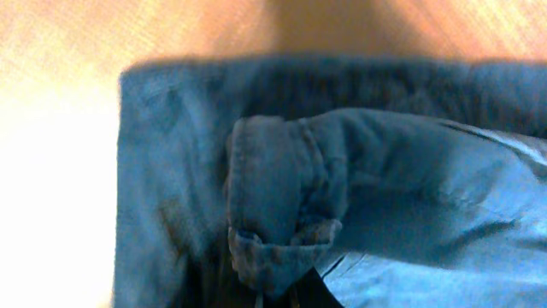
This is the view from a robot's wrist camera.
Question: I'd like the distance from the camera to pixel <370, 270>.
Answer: The depth of pixel <370, 270> is 0.193 m.

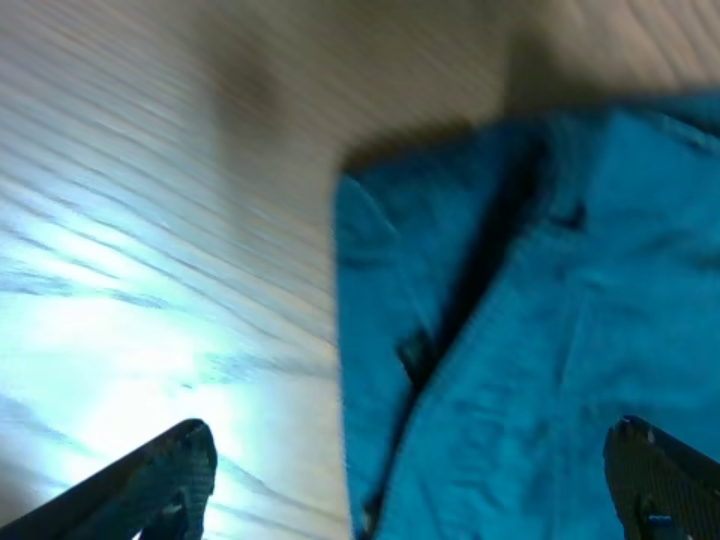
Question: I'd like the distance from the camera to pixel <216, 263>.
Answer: The depth of pixel <216, 263> is 0.194 m.

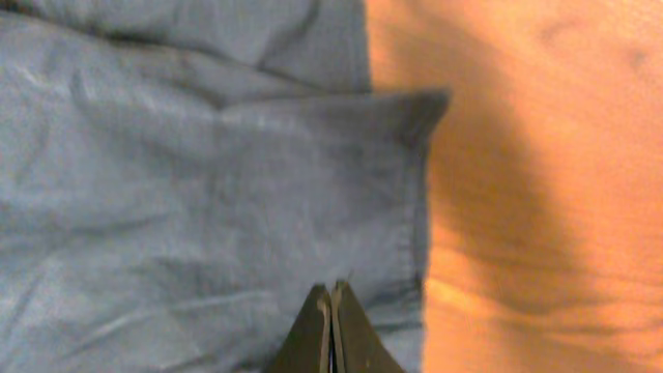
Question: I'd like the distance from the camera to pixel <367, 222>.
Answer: The depth of pixel <367, 222> is 0.265 m.

